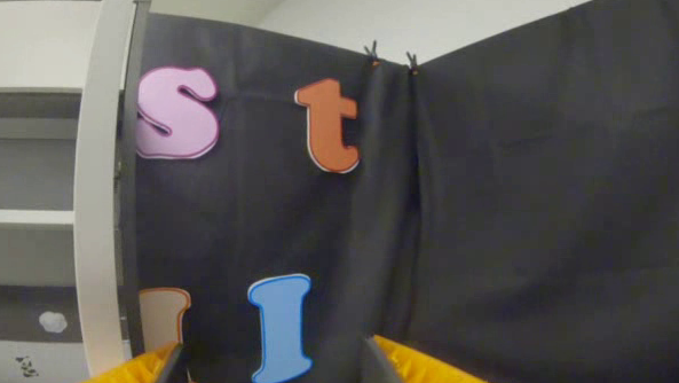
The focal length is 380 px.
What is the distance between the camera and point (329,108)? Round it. It's 90 cm away.
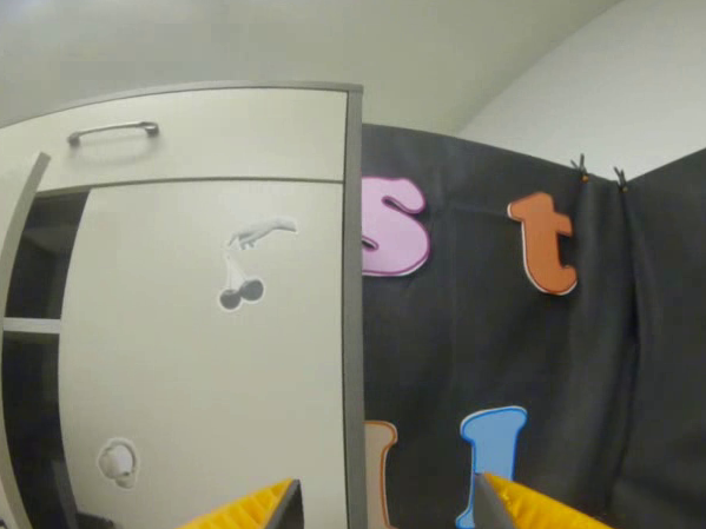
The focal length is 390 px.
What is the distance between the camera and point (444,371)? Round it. It's 65 cm away.
